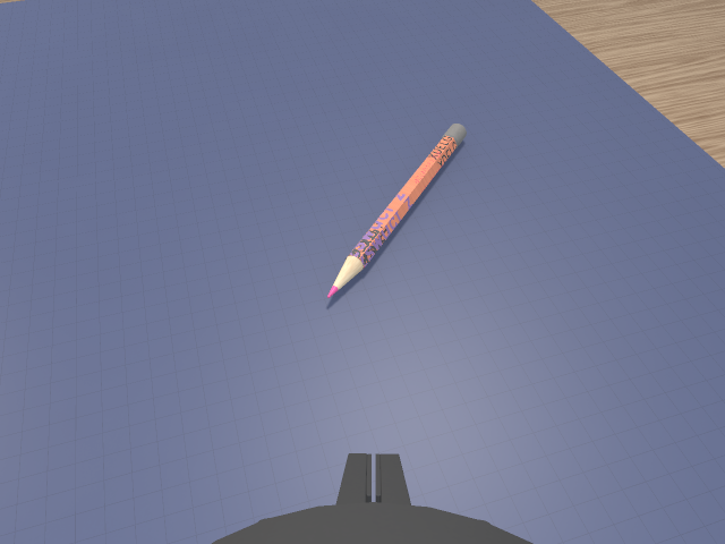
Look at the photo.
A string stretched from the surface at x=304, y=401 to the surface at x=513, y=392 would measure 77 mm.
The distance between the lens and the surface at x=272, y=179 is 311 mm.
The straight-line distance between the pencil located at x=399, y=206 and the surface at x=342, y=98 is 112 mm.
